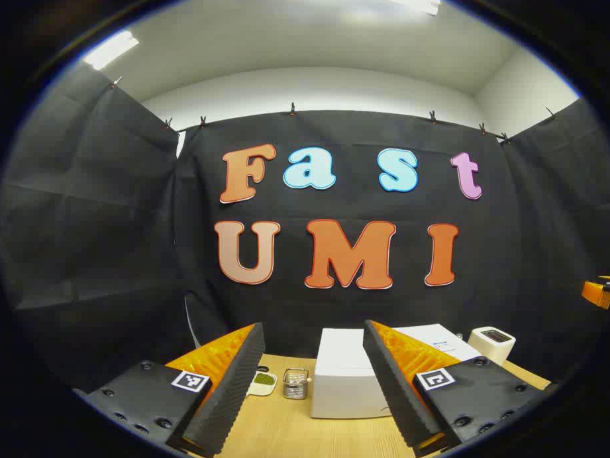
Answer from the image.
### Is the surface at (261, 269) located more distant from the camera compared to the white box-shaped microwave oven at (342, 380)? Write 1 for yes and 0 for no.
1

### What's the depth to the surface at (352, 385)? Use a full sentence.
The surface at (352, 385) appears at a camera distance of 330 mm.

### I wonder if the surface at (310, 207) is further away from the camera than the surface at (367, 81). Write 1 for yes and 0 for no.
0

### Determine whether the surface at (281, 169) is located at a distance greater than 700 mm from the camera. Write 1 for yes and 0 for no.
1

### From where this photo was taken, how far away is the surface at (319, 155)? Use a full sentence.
The surface at (319, 155) is at a depth of 919 mm.

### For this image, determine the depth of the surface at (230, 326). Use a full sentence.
The depth of the surface at (230, 326) is 914 mm.

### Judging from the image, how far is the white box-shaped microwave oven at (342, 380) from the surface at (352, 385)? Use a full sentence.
The white box-shaped microwave oven at (342, 380) and the surface at (352, 385) sit about 29 mm from each other.

